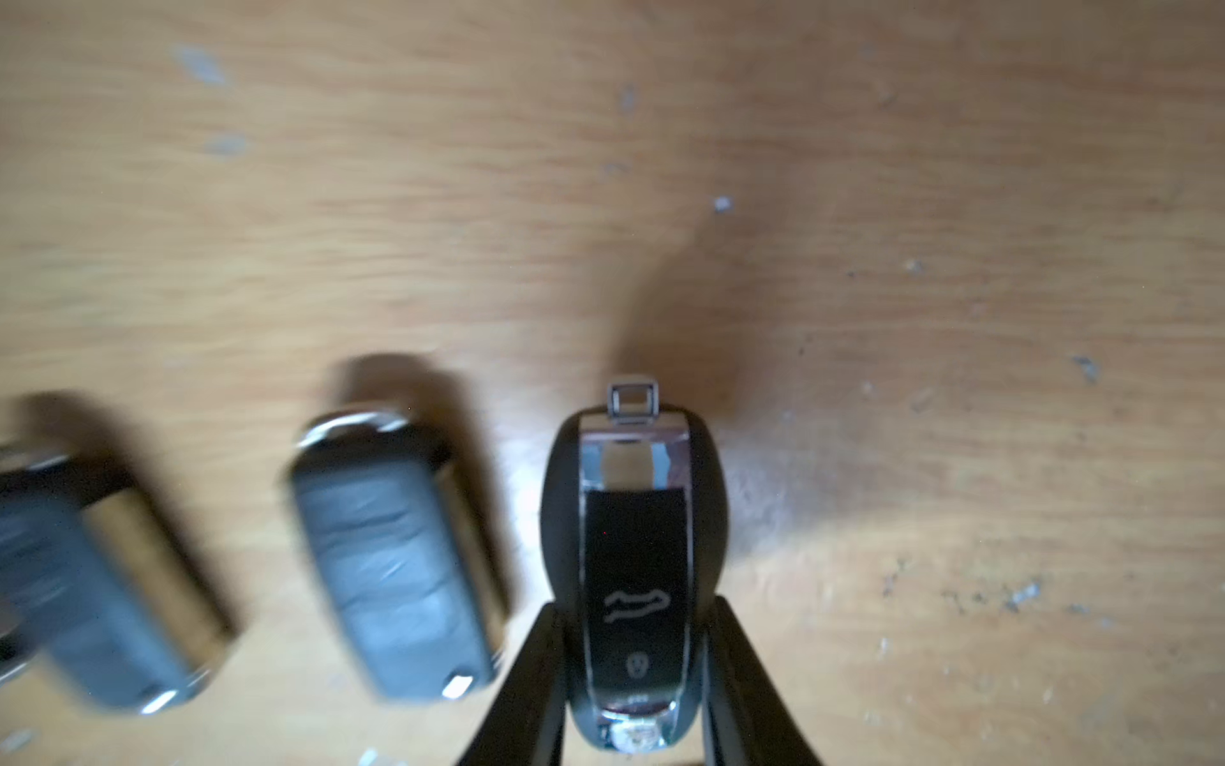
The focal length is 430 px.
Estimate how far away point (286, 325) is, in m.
0.087
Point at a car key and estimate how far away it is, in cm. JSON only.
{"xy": [389, 522], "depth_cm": 8.4}
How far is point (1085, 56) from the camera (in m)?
0.067
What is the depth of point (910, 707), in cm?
12.0
